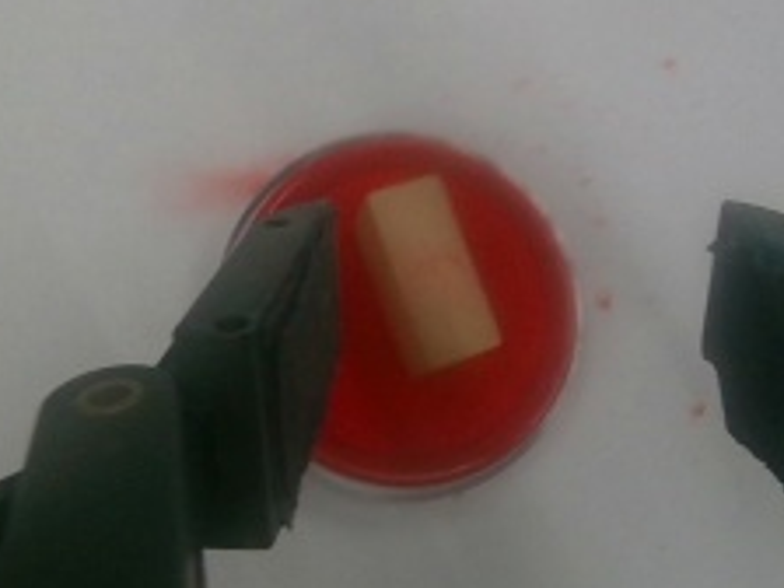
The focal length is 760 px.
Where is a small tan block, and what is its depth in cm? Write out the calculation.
Position in the image: (425, 274)
Opposite edges: (392, 183), (457, 361)
Size in the image = √((457 - 392)² + (361 - 183)²) = 189 px
Physical size ≈ 3.4 cm
Depth = focal length · physical size / size in the image = 760 · 3.4 / 189 = 13.7 cm
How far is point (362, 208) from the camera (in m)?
0.146
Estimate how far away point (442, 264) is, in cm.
13.8
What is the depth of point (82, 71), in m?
0.164
